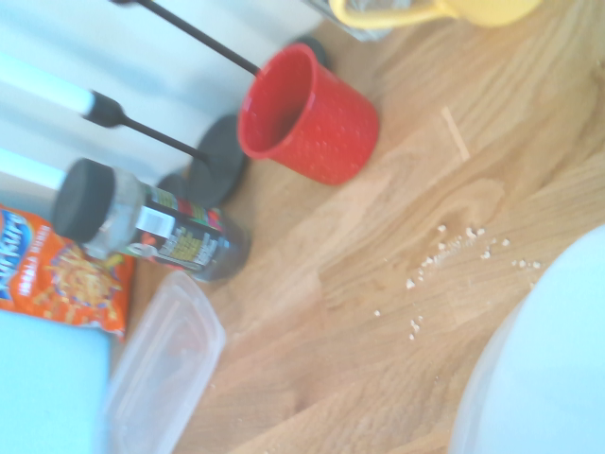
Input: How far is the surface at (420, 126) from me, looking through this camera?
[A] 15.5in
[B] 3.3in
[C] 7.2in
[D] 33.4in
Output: [A]
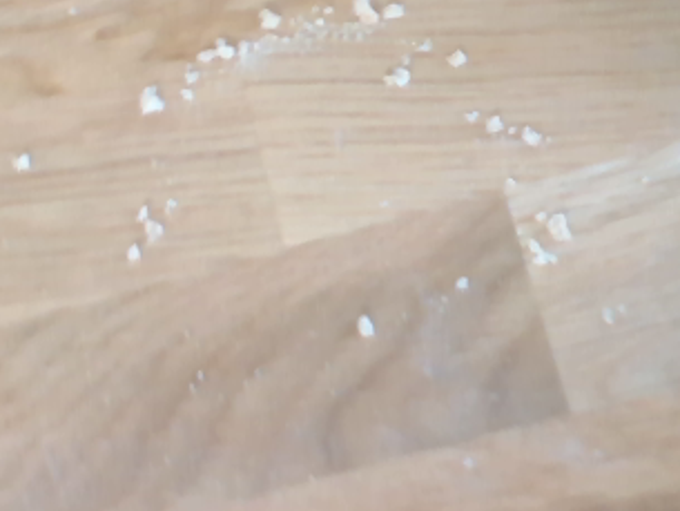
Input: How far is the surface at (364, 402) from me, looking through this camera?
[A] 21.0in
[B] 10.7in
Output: [B]
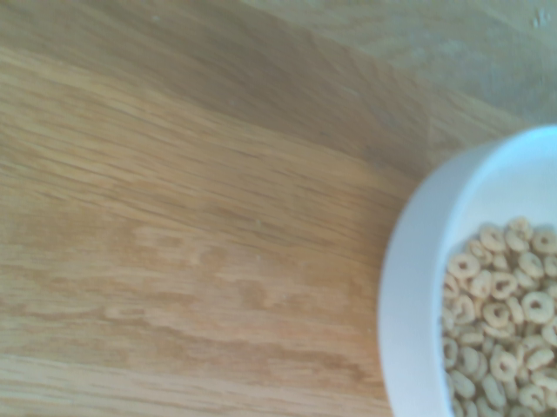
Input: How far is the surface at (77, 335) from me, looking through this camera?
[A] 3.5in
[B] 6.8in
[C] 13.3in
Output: [B]
